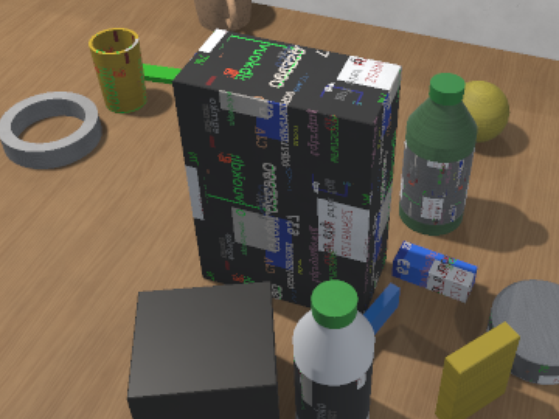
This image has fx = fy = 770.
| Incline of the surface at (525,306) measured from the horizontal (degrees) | 0 |
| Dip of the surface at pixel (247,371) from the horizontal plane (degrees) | 0 |
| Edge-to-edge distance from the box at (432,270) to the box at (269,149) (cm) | 1.0 |
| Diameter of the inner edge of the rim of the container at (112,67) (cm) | 4.6 |
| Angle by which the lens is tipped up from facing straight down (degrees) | 45 |
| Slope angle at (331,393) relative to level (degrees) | 90 |
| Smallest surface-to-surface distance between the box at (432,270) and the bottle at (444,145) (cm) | 3.5 |
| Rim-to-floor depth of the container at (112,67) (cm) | 7.9 |
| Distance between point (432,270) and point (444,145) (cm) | 11.1 |
